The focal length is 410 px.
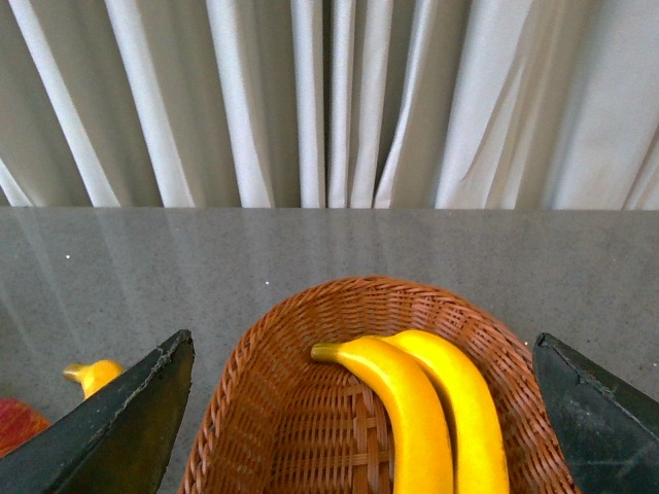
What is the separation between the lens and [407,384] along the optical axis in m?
0.30

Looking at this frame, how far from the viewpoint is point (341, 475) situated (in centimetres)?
28.8

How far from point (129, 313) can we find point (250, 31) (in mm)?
385

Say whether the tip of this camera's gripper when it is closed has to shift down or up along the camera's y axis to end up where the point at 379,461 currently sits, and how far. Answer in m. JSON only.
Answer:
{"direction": "down", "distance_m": 0.129}

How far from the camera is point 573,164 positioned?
599mm

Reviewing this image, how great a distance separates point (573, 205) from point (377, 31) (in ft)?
1.31

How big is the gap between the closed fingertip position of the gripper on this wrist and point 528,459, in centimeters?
24.5

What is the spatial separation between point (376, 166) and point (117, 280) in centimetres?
39.0

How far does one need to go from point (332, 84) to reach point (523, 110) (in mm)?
264

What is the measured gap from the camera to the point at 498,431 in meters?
0.28

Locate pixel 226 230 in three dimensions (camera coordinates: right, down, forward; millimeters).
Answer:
(-155, -32, 612)

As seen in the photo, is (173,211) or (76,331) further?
(173,211)

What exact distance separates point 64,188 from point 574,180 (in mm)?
834

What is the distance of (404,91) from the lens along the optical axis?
1.796ft

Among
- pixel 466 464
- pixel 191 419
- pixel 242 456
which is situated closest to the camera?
pixel 466 464

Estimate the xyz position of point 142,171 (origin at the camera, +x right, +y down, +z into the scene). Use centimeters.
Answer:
(-31.5, -13.6, 68.7)

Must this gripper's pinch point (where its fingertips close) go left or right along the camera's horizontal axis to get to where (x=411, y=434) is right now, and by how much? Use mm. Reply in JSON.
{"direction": "right", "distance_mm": 47}

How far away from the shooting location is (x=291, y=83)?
23.01 inches

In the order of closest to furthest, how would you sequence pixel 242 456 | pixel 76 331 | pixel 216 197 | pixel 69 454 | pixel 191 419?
pixel 69 454, pixel 242 456, pixel 191 419, pixel 76 331, pixel 216 197

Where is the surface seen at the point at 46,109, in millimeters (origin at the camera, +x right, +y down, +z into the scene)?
(-436, -219, 625)

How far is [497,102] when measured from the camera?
526 millimetres

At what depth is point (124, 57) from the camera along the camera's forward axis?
0.55 m

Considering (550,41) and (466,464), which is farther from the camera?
(550,41)

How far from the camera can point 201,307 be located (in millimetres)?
468

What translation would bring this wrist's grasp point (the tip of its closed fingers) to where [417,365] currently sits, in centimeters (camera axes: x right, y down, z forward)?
(6.2, 6.9, 22.7)

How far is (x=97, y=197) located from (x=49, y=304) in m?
0.26

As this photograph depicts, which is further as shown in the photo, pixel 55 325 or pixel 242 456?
pixel 55 325
